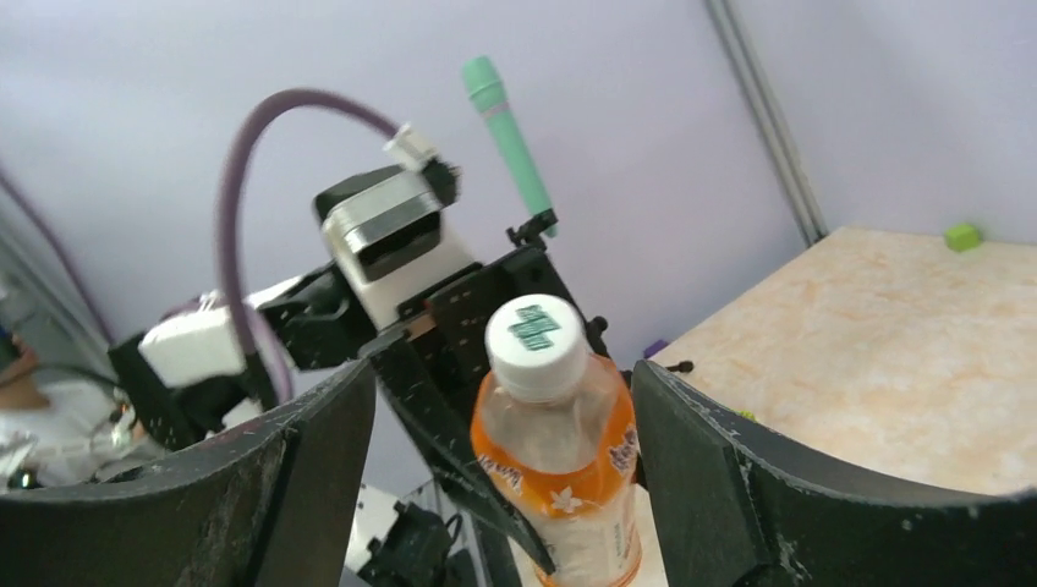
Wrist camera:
[request] Suppose the image is mirrored top-to-bottom; is the green cube at pixel (963, 237) then positioned lower in it than the white cap at pixel (538, 349)?
[reply] yes
[request] To make 'the green microphone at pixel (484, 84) is ___ the camera than the white cap at pixel (538, 349)' false, which would you put in the blank, farther from or closer to?
[reply] closer to
[request] From the camera's view, to catch the green microphone before it topples sideways into the green cube at pixel (963, 237), put the support on its right or left side?
[reply] right
[request] Which would survive longer if the image were gradually cropped from the left: the white cap at pixel (538, 349) or the green cube at pixel (963, 237)?
[reply] the green cube
[request] With y growing downward, would a filter keeping objects whose y is greater than the y of the white cap at pixel (538, 349) keep the green microphone?
[reply] no
[request] A graduated filter darkens the photo progressively toward its bottom edge. Which of the green microphone or the green cube at pixel (963, 237) gets darkened more?
[reply] the green cube
